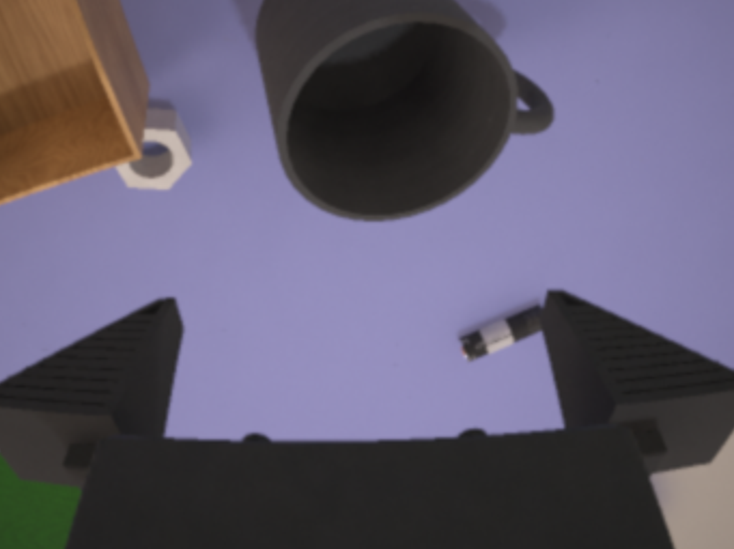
I want the one farther from the camera, the mug at x=384, y=87 or the battery at x=502, y=334. The battery.
By how much does the camera's distance to the nut at x=160, y=164 exceed its distance to point x=160, y=375, in cm? 13cm.
Guess how far point x=162, y=149 is from the lens. Answer in cm. 24cm.
Check whether the distance from the camera to point x=102, y=91 is below 10cm. Nope.
The nut at x=160, y=164 and the mug at x=384, y=87: distance, in cm? 11cm.
how far away is point x=709, y=158 from the battery at x=502, y=334
Answer in cm. 21cm.
Is point x=549, y=395 nearer the camera than point x=709, y=158, or is it the reverse? Point x=709, y=158.
